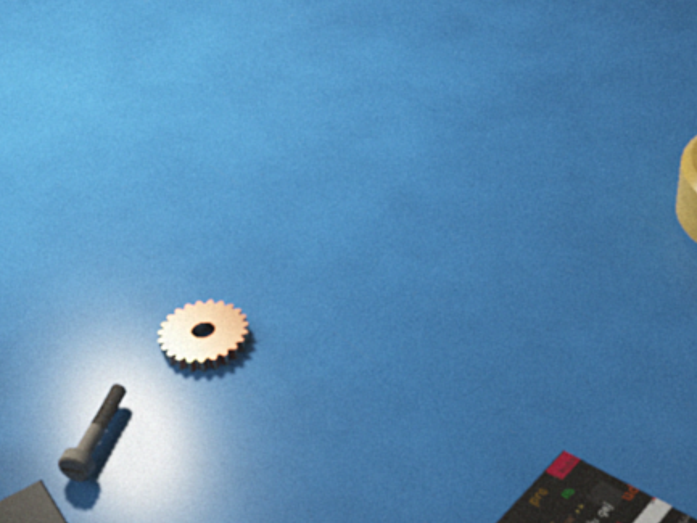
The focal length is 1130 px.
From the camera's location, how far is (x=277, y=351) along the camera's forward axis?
531mm

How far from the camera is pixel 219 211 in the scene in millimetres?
624

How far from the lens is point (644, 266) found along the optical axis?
0.558 metres

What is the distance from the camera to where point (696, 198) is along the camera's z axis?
55.2cm
